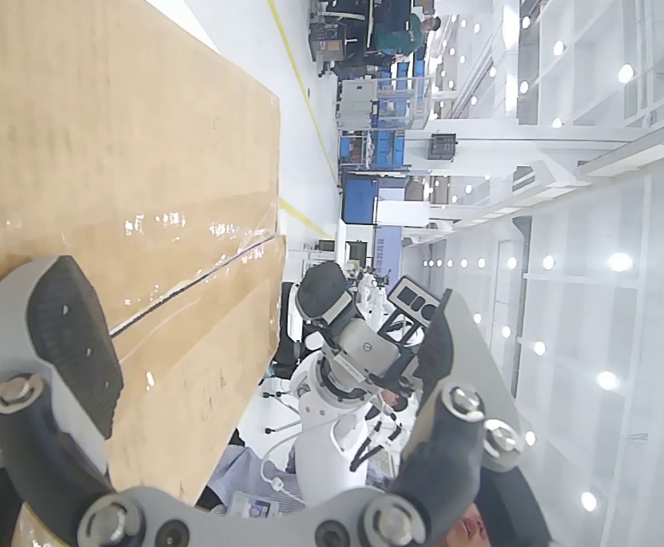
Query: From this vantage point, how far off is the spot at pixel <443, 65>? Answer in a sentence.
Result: The spot at pixel <443, 65> lies at roughly 23.5 feet from the camera.
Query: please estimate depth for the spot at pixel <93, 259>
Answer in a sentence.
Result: Seen from the camera, the spot at pixel <93, 259> lies at a depth of 0.3 feet.
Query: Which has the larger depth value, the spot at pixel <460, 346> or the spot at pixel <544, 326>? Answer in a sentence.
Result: In terms of distance to the camera, between the spot at pixel <460, 346> and the spot at pixel <544, 326> the larger belongs to the spot at pixel <544, 326>.
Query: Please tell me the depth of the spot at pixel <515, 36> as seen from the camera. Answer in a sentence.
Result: The depth of the spot at pixel <515, 36> is 19.9 feet.
